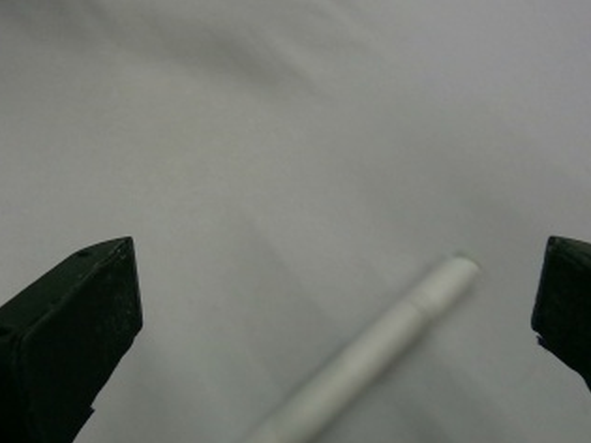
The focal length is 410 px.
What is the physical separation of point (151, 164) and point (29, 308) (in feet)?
0.353

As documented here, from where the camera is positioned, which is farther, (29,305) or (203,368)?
(203,368)

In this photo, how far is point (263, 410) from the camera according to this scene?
125 mm

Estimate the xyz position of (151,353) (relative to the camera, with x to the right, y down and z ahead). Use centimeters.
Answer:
(-4.6, 4.2, 13.0)

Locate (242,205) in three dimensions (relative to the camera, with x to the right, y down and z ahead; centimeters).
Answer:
(-2.0, -0.6, 15.5)

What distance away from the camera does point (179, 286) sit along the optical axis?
141 mm

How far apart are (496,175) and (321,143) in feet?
0.238

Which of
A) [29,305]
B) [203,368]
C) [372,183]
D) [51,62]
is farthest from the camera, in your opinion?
[51,62]

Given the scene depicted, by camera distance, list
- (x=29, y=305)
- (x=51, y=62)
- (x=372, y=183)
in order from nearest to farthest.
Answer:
(x=29, y=305), (x=372, y=183), (x=51, y=62)

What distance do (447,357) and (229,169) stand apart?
0.104 meters

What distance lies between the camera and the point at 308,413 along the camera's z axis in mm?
125

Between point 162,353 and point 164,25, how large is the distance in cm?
15.4

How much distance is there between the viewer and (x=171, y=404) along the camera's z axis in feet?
0.406

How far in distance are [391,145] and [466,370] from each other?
90mm

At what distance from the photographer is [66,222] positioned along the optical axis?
0.149 meters

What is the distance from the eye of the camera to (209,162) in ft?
0.536

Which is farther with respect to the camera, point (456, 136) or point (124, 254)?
point (456, 136)

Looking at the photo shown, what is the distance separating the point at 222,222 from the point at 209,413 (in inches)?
2.54

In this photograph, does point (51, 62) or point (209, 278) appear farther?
point (51, 62)

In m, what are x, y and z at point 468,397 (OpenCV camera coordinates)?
(0.055, 0.056, 0.128)

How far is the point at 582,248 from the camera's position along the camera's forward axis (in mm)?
75

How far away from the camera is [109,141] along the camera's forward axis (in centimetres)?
16.6

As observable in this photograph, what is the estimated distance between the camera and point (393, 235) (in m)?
0.152
